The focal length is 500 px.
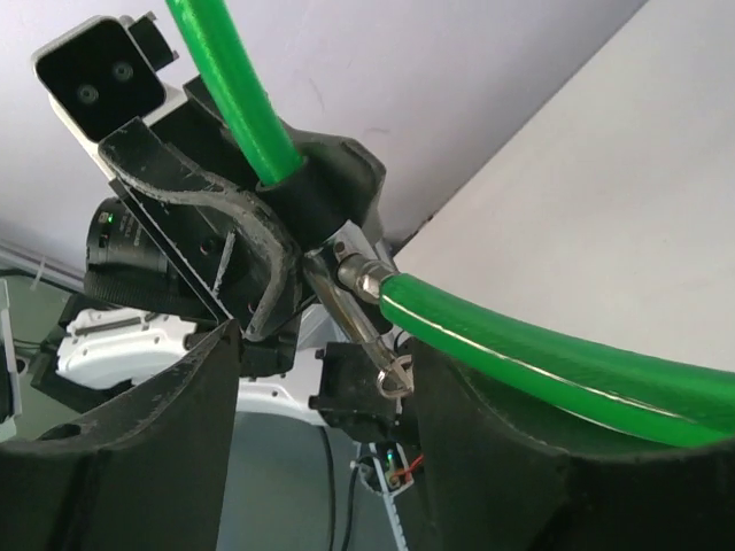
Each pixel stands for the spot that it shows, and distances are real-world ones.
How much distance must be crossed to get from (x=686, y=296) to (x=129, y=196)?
0.41 m

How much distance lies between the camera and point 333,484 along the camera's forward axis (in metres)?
0.60

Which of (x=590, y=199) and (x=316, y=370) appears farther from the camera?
(x=590, y=199)

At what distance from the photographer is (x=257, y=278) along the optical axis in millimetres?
174

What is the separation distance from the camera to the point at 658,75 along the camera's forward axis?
20.44 inches

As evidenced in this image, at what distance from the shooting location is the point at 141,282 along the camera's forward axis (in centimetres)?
26.8

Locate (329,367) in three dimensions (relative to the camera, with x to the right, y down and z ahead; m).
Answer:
(-0.036, 0.085, 0.453)

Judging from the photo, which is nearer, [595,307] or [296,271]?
[296,271]

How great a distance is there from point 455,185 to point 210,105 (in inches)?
23.10

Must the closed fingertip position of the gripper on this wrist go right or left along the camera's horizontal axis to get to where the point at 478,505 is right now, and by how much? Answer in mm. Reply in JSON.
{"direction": "right", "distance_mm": 31}

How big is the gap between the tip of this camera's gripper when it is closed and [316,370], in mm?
317

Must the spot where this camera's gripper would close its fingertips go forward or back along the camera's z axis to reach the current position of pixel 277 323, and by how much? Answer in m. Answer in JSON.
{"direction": "forward", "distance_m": 0.019}

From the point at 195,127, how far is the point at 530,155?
0.49 meters

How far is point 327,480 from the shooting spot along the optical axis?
61.2 centimetres

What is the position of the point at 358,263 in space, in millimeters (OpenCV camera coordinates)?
(-3, -3, 138)

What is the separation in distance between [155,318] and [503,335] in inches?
12.83

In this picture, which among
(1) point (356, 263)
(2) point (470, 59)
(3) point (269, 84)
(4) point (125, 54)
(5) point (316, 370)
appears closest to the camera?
(1) point (356, 263)

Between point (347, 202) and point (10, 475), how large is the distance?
96 millimetres

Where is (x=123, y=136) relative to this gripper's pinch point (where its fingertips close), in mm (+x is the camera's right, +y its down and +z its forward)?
(-83, -71, 36)

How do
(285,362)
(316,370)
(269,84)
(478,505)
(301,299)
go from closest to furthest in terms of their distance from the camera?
(478,505), (301,299), (285,362), (316,370), (269,84)

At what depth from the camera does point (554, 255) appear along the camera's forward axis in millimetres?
519

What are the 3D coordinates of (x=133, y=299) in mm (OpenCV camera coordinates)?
(-132, 13, 270)

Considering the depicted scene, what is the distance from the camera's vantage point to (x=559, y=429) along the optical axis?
0.251 feet

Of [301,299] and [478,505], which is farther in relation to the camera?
[301,299]

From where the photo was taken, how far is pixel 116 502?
0.06 metres

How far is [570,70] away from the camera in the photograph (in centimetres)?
66.7

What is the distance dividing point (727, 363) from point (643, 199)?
168 millimetres
